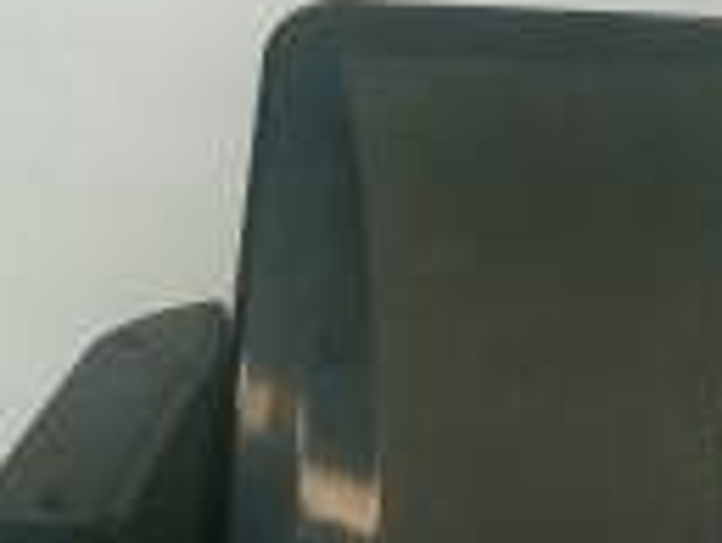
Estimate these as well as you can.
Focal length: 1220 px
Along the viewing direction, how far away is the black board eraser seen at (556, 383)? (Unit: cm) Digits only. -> 8.1
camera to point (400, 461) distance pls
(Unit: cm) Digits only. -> 7.9
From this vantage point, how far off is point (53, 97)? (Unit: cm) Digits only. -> 21.5
